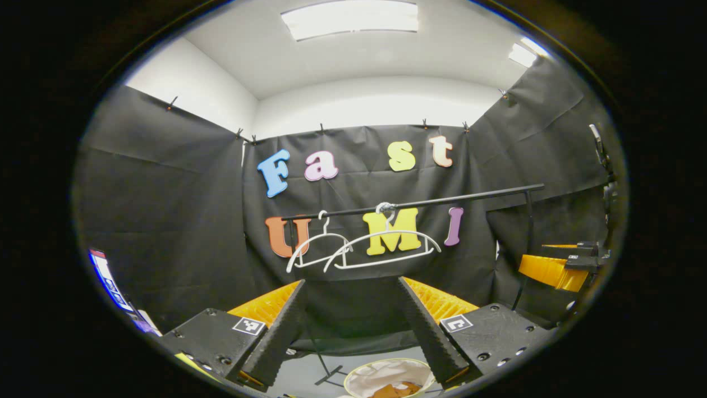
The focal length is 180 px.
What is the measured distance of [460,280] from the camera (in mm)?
874

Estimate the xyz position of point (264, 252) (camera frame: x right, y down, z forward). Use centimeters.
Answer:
(-56.3, 37.8, 99.4)

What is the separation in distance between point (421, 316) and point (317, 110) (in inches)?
74.37

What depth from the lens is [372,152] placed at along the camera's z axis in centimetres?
108.1

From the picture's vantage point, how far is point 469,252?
2.947 feet

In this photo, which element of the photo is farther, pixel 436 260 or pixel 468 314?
pixel 436 260

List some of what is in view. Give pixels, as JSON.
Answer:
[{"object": "brown garment", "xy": [393, 390]}, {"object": "black rail", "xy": [420, 202]}, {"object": "round laundry hamper", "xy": [353, 381]}]

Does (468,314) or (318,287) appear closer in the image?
(468,314)

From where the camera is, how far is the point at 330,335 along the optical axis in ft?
2.762

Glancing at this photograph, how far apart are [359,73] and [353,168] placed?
148.4 centimetres

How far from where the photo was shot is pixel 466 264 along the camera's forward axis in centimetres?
88.9

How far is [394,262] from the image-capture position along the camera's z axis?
931 millimetres

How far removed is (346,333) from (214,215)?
1132mm

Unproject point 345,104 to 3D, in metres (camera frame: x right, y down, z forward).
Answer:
(-0.078, -1.054, 1.554)

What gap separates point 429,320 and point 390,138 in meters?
1.154

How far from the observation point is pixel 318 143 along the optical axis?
1.117 meters

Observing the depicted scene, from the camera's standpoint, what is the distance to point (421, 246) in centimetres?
95.2

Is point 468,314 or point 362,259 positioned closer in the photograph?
point 468,314
